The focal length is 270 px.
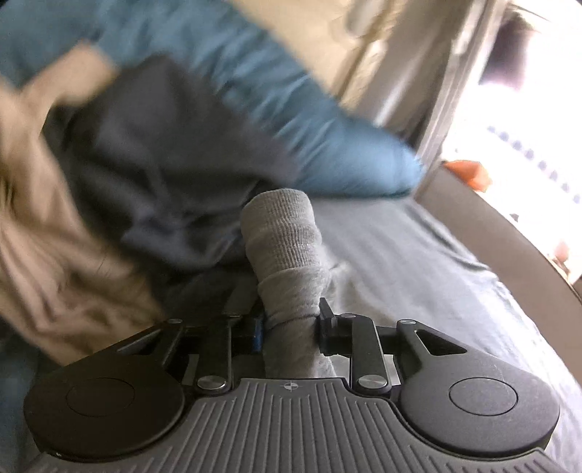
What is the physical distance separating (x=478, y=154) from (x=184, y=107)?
2012 millimetres

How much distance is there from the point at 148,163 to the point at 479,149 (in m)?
2.199

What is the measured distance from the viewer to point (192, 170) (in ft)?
0.796

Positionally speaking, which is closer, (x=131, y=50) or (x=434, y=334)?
(x=434, y=334)

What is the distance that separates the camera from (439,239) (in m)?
0.653

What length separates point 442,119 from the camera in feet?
3.663

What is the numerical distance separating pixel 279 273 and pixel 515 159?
216.4 cm

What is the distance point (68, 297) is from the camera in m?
0.126

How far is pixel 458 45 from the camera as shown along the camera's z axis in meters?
0.915

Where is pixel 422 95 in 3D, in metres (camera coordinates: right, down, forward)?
(0.646, -0.720, 1.115)

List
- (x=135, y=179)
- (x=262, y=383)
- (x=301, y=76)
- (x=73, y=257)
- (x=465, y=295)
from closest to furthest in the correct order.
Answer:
(x=262, y=383), (x=73, y=257), (x=135, y=179), (x=465, y=295), (x=301, y=76)

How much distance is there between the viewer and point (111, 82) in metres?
0.191

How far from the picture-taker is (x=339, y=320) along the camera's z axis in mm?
110

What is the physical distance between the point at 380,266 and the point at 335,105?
0.405m

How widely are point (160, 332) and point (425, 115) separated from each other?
140.0 centimetres

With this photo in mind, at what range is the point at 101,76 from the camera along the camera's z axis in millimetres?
181

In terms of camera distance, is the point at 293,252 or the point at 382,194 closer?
the point at 293,252

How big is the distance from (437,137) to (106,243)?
4.689 feet

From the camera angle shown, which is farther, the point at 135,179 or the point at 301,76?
the point at 301,76

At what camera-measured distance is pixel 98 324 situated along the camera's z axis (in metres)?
0.143

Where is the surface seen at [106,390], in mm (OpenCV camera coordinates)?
(-48, 39, 50)

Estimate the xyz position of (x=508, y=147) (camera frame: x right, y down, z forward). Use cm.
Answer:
(159.2, -68.1, 145.8)

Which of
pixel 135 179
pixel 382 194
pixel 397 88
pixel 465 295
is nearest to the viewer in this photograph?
pixel 135 179
